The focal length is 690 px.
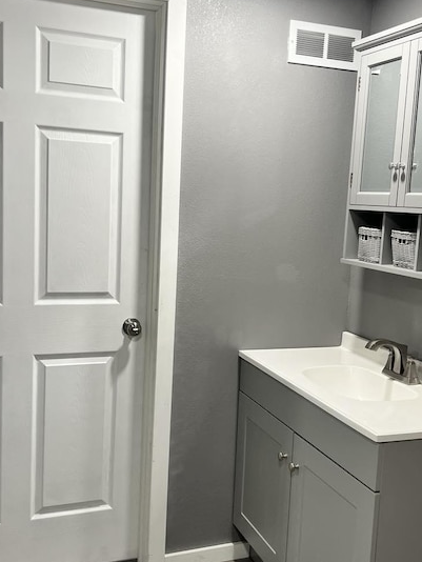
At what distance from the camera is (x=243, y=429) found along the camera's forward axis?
2714 mm

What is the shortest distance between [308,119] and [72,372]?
133cm

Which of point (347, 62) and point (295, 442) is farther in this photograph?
point (347, 62)

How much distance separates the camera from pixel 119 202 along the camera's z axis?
8.42 ft

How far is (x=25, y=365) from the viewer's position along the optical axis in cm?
253

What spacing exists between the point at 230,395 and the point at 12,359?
0.84m

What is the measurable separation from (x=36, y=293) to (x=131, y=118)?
720 mm

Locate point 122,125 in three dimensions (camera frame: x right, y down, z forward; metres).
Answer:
(-0.32, -0.56, 2.54)

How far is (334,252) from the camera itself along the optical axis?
2.82m

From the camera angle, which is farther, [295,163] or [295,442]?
[295,163]

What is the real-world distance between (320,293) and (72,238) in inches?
39.9

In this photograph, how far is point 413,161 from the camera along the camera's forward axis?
2160mm

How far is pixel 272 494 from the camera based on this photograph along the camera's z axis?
97.3 inches

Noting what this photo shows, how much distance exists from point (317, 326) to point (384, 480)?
105 cm

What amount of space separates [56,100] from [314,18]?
1028 mm

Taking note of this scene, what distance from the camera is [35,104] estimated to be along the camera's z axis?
2.43 meters

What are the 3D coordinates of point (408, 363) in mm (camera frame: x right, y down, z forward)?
(690, 288, 2394)

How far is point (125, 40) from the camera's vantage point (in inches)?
98.7

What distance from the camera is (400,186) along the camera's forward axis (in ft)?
7.25

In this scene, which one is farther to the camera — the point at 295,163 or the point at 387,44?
the point at 295,163

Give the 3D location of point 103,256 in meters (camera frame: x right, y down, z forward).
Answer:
(-0.39, -0.09, 2.57)
